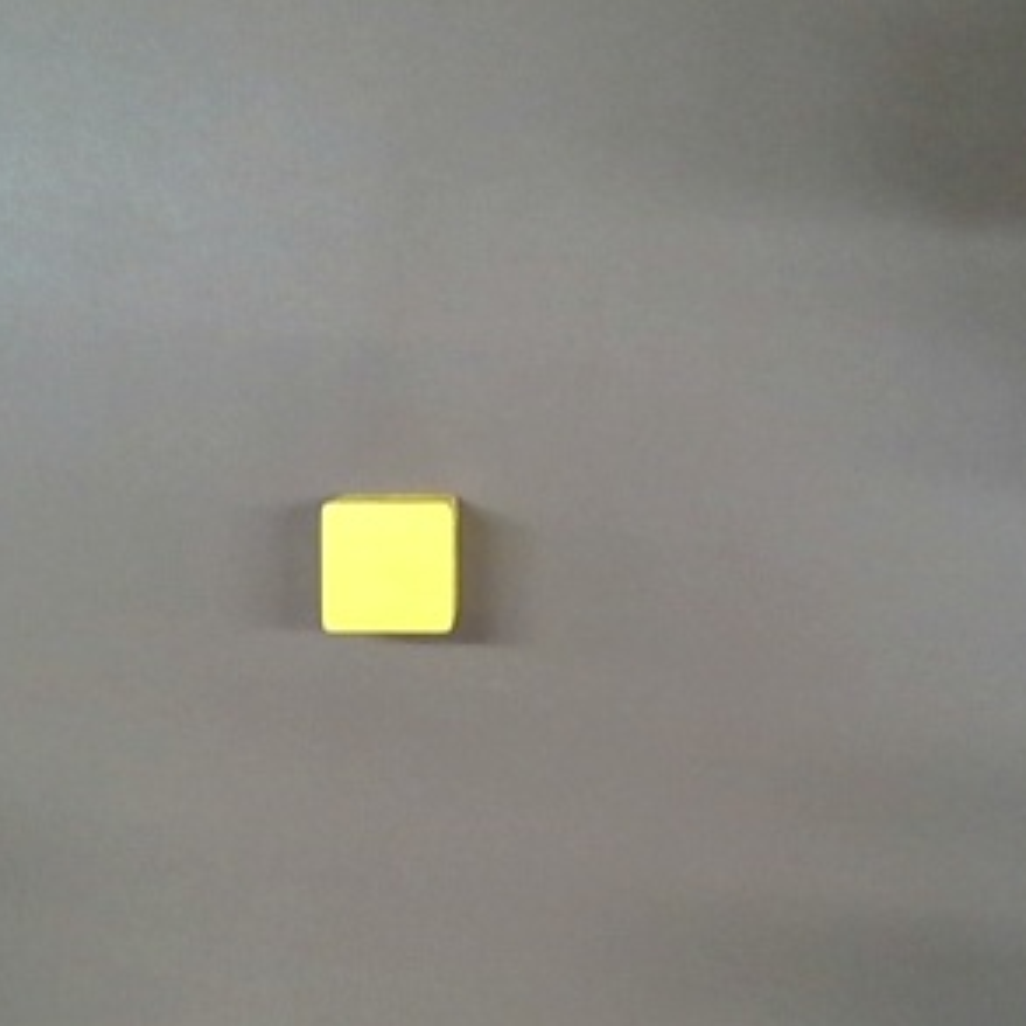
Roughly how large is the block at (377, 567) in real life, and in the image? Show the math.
Physical size ≈ 5.6 cm
Endpoints: (316, 567), (463, 567)
Size in pixels = 463 − 316 = 147 px
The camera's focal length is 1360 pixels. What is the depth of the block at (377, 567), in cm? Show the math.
Depth = focal length × physical size ÷ size in pixels = 1360 × 5.6 ÷ 147 = 51.8 cm
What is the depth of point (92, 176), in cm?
53.9
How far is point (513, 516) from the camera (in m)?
0.55
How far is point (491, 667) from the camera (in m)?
0.56
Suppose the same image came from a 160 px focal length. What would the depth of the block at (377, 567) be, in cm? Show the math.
Depth = focal length × physical size ÷ size in pixels = 160 × 5.6 ÷ 147 = 6.1 cm
